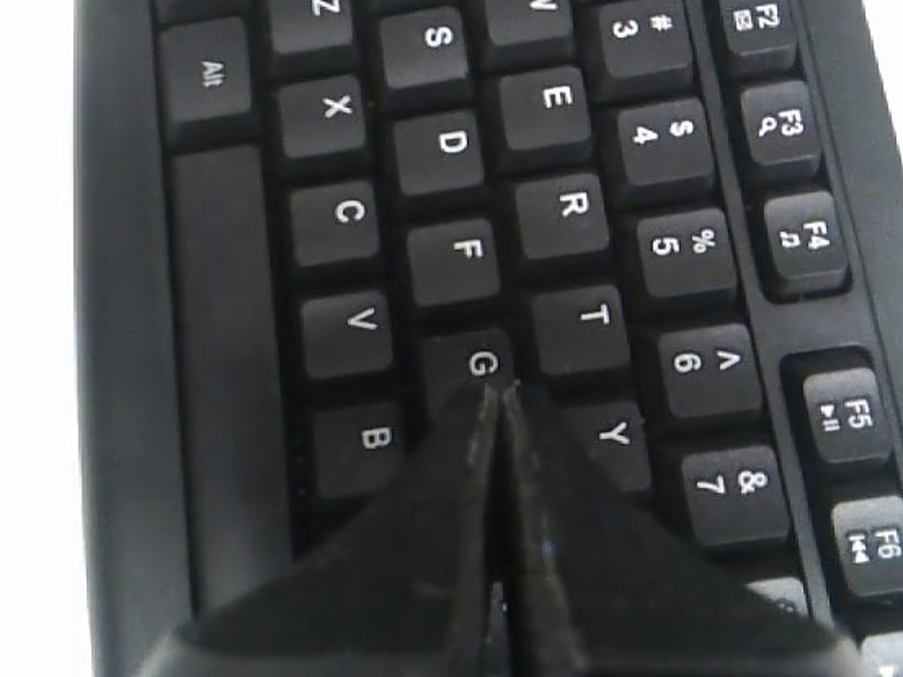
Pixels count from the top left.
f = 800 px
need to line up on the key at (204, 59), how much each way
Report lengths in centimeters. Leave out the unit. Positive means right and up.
[-5.1, 5.7]
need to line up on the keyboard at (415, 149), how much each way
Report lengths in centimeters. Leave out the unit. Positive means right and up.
[-1.4, 4.3]
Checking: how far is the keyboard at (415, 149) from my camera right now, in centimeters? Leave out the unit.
13.6
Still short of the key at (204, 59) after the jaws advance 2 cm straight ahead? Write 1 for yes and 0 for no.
1
